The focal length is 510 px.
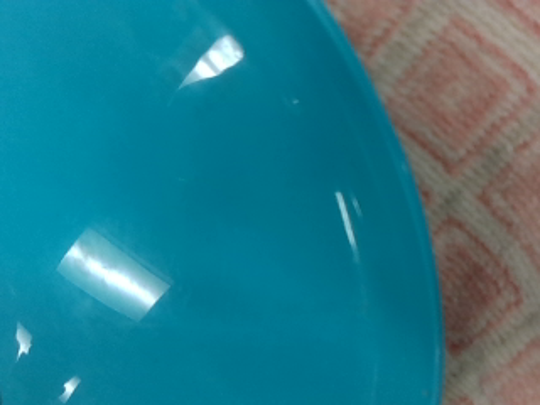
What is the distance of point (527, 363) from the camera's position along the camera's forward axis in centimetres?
7.9

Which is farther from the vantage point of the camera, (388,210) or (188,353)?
(188,353)

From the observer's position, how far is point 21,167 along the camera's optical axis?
0.316 feet

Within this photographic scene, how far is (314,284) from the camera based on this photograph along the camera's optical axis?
0.085 m

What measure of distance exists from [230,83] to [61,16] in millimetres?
31

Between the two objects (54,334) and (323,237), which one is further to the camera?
(54,334)

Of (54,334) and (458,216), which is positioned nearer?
(458,216)

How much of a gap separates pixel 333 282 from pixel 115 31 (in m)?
0.053

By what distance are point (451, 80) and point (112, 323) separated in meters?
0.075

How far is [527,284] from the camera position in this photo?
78 mm

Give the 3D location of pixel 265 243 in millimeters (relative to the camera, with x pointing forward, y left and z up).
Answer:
(86, 2, -7)

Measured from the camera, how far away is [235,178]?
0.276 feet

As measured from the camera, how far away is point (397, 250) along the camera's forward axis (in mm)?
76

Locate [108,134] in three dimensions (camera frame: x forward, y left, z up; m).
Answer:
(0.089, 0.029, 0.012)

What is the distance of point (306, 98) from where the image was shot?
2.96 inches

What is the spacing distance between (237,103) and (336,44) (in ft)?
0.065

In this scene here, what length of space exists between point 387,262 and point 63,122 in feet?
0.197

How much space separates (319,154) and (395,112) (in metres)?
0.013

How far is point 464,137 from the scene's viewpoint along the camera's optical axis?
7.8cm

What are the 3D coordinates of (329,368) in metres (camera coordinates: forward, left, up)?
(0.089, -0.009, -0.029)

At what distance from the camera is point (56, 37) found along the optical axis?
3.38 inches
